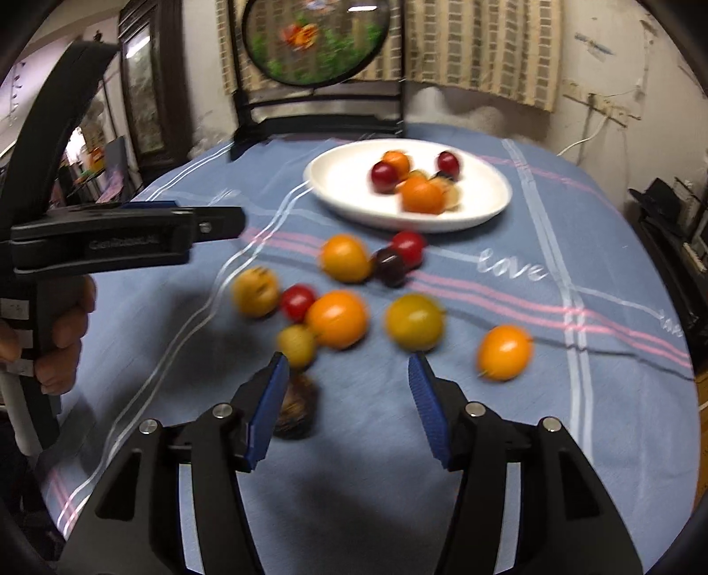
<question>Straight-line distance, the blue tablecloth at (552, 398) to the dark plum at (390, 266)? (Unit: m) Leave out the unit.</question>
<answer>0.159</answer>
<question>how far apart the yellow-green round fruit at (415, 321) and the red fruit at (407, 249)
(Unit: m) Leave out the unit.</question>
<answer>0.081</answer>
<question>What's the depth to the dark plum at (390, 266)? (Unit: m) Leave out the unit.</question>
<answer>0.208</answer>
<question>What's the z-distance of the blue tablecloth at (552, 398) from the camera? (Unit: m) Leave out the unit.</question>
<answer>0.138</answer>
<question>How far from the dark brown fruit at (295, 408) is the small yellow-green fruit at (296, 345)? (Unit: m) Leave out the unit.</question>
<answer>0.041</answer>
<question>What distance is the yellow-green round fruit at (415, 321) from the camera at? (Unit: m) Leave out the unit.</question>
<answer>0.160</answer>
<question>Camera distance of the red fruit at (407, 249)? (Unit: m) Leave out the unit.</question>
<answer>0.220</answer>
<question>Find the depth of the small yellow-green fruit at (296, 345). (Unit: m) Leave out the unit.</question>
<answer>0.164</answer>
